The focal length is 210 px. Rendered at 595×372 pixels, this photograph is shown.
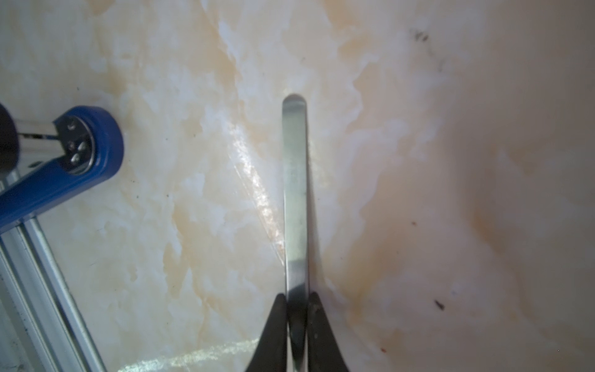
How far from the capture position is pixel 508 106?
0.231ft

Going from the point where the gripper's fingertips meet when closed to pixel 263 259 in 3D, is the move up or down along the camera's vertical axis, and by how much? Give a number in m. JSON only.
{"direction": "up", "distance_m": 0.018}

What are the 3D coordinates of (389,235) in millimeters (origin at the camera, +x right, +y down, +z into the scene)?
(38, 19, 85)

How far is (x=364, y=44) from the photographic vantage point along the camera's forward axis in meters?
0.078

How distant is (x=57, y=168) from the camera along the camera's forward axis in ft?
0.362

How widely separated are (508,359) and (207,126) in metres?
0.155

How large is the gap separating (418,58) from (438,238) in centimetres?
6.3

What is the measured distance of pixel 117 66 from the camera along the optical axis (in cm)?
10.6

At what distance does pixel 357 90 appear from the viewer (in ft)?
0.265

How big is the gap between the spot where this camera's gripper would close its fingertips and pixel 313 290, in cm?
1.1

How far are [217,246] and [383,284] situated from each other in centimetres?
8.0

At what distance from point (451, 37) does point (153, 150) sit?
136 millimetres

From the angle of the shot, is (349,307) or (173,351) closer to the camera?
(349,307)

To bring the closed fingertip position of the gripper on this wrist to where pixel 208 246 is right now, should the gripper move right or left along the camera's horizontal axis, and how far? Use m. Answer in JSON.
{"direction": "left", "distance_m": 0.044}

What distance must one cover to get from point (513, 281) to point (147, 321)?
0.598 feet

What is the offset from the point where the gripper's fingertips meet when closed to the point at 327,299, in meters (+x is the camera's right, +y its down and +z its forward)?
(0.016, -0.002, 0.001)

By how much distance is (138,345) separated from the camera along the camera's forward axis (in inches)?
5.12

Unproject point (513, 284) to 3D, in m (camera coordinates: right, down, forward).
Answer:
(0.081, 0.034, 0.077)

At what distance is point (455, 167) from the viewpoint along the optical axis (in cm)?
7.6

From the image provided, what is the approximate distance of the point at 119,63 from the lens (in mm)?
106

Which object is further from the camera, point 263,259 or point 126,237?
point 126,237

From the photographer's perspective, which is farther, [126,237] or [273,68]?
[126,237]

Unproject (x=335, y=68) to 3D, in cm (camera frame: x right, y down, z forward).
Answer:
(1.6, -4.4, 8.2)

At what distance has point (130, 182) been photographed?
0.374 ft

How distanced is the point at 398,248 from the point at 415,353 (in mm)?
45
